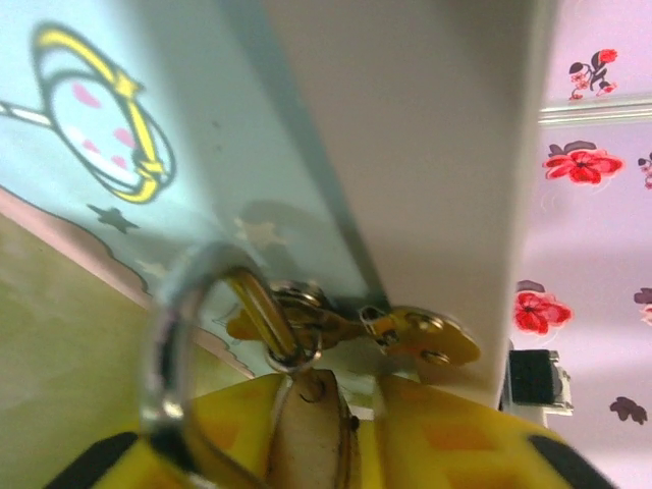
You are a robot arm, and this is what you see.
Report the depth value at point <626, 169>. 67.0 centimeters
Please tell me the depth of point <38, 393> as seen from the camera. 6.9 centimeters
Check whether the distance from the camera to point <424, 285> exceeds 3.6 centimeters. yep
Find the depth of point <22, 354>. 6.7 centimeters
